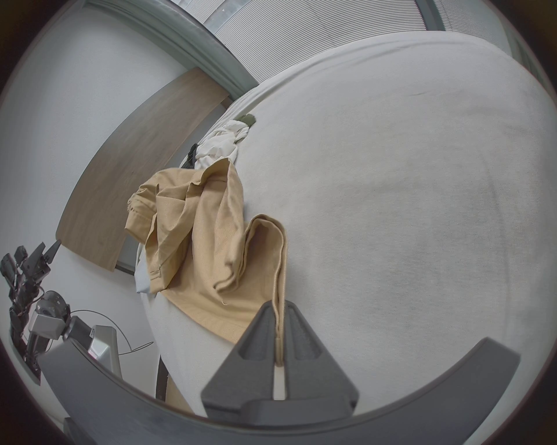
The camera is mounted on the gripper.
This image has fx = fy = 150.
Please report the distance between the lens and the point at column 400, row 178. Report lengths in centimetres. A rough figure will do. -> Close to 9 cm.
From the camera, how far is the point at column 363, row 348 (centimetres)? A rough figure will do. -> It's about 6 cm away.
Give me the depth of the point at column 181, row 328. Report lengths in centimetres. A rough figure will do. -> The camera is 16 cm from the point at column 181, row 328.
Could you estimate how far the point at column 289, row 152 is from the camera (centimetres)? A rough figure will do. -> Close to 19 cm.
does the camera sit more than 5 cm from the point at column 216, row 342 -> Yes
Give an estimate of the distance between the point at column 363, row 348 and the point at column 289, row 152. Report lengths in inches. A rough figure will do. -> 9 in
